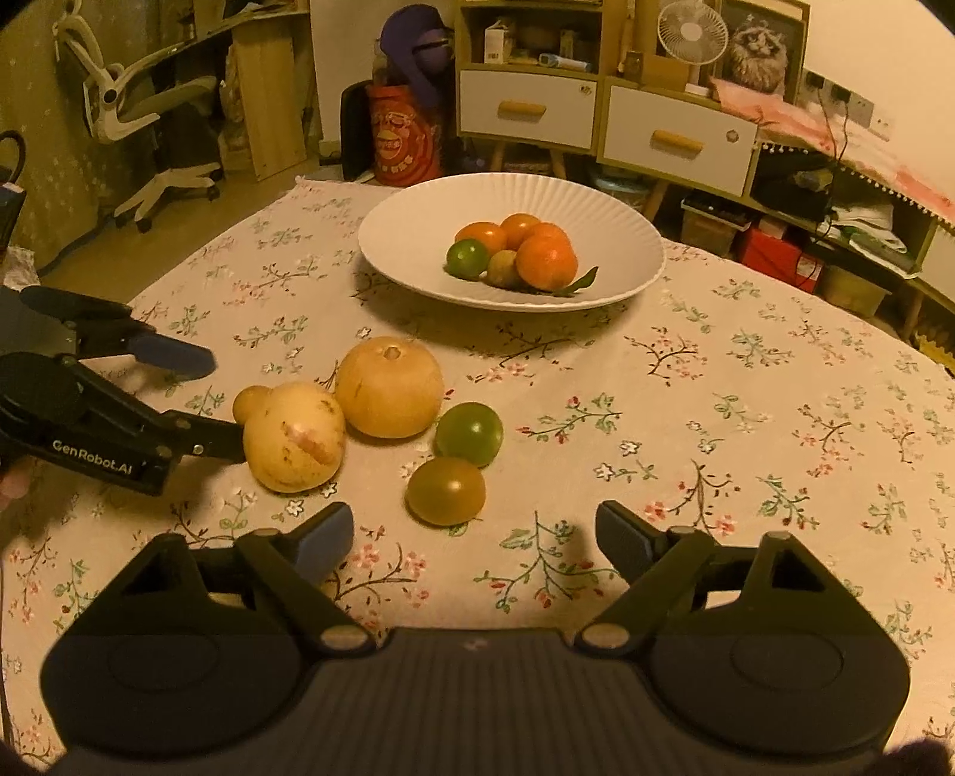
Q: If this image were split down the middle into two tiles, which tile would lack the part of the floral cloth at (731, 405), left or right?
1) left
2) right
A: 1) left
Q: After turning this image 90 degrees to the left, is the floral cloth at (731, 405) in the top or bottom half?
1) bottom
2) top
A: 2) top
